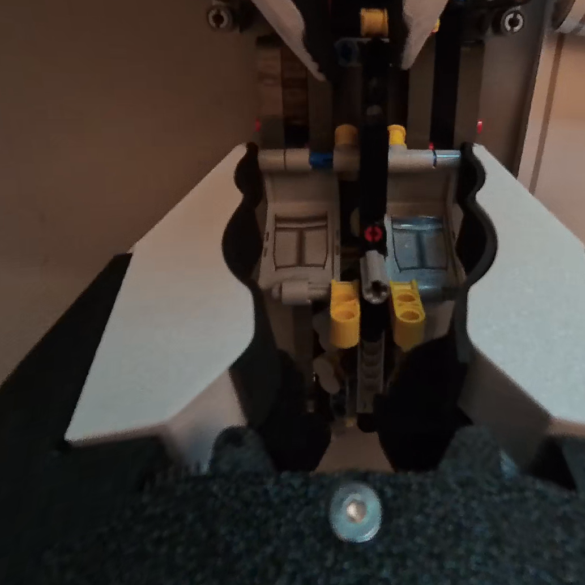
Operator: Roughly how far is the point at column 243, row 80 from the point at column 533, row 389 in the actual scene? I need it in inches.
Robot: Straight line: 5.0 in.
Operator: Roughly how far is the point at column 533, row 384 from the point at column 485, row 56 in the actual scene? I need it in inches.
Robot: Straight line: 4.6 in.
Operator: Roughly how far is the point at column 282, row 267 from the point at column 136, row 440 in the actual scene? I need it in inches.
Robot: Straight line: 3.0 in.
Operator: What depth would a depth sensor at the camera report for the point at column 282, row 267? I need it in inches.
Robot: 5.5 in from the camera.
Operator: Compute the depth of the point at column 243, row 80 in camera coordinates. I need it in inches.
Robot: Roughly 5.7 in.
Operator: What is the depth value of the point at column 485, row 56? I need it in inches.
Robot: Depth: 5.2 in.
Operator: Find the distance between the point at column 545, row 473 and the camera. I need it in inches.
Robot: Roughly 2.6 in from the viewpoint.
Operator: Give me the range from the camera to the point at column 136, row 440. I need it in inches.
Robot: The point at column 136, row 440 sits about 2.8 in away.
